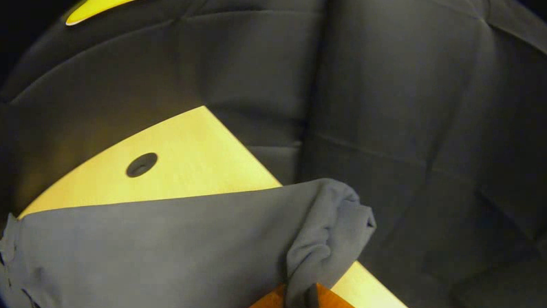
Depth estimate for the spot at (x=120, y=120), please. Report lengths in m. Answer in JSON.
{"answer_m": 0.329}
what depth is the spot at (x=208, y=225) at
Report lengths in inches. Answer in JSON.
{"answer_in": 7.4}
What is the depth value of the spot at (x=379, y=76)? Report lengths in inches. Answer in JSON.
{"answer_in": 13.9}
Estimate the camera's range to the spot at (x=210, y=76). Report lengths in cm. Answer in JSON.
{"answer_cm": 38.9}
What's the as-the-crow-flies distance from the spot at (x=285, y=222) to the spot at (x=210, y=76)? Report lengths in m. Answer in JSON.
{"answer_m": 0.343}
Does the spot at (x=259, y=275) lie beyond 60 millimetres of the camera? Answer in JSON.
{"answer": true}
